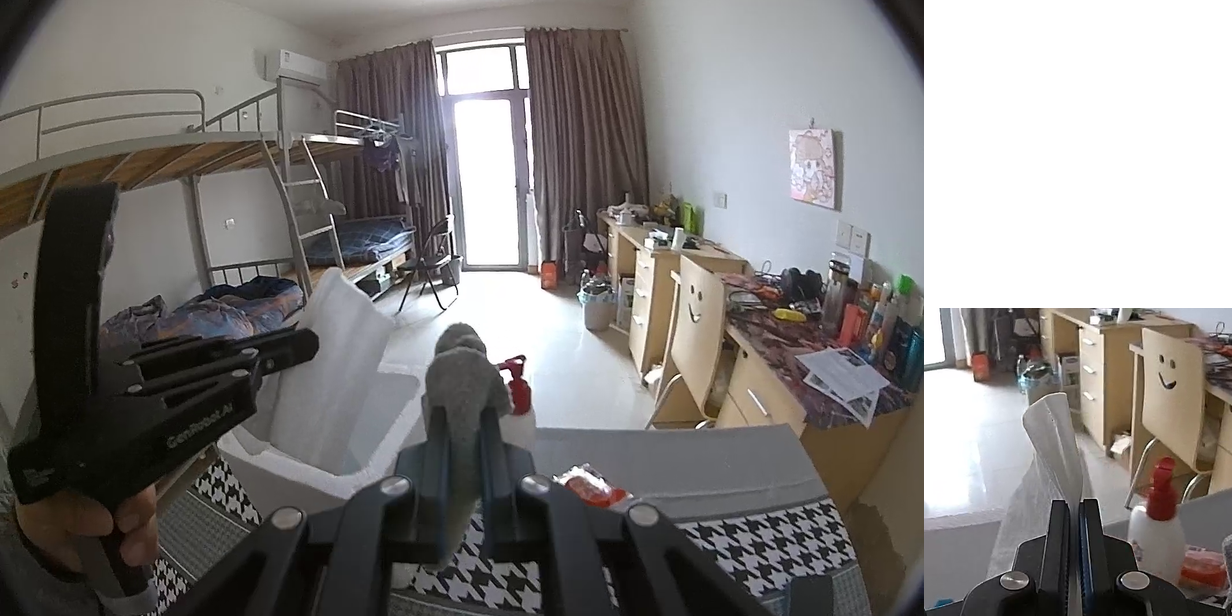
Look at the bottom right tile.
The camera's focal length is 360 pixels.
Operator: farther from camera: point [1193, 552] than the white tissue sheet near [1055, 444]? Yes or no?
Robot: Yes.
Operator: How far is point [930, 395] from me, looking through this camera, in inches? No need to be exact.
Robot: Maybe 114 inches.
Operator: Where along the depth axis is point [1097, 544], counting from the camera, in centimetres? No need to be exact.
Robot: That's 10 centimetres.
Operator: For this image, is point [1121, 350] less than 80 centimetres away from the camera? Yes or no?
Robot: No.
